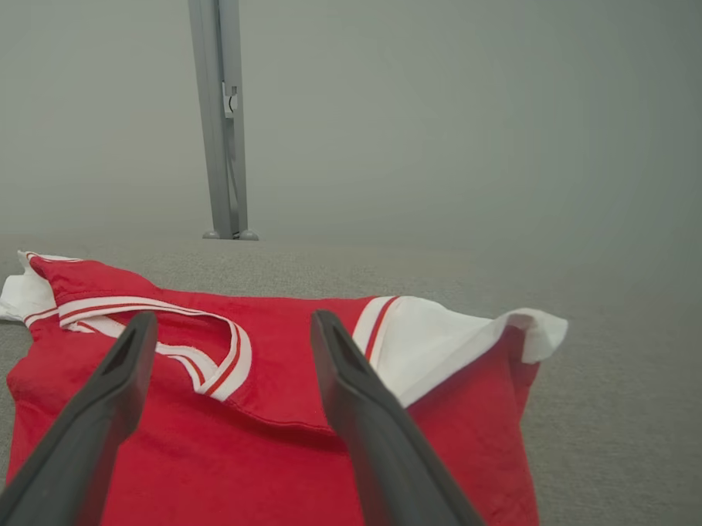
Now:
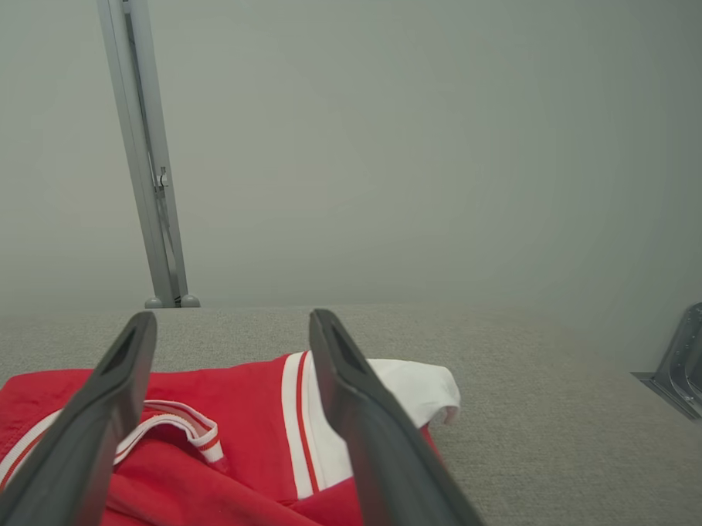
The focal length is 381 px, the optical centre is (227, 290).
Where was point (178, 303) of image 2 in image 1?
[236, 238]
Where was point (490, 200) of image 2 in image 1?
[606, 147]
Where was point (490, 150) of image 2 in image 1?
[617, 86]
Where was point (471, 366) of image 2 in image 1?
[581, 326]
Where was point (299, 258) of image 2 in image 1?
[372, 200]
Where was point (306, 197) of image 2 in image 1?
[390, 130]
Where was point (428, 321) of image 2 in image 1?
[528, 274]
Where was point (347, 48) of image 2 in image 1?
out of view
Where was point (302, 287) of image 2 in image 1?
[370, 231]
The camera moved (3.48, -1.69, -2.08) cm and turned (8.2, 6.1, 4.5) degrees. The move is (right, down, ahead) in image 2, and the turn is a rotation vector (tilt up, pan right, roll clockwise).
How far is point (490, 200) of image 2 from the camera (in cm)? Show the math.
Same point in image 1: (606, 147)
Lens distortion: too large to triangulate
Depth by eye ≈ 62.6 cm
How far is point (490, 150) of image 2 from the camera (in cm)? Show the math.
Same point in image 1: (617, 86)
Lens distortion: too large to triangulate
Depth by eye ≈ 59.3 cm
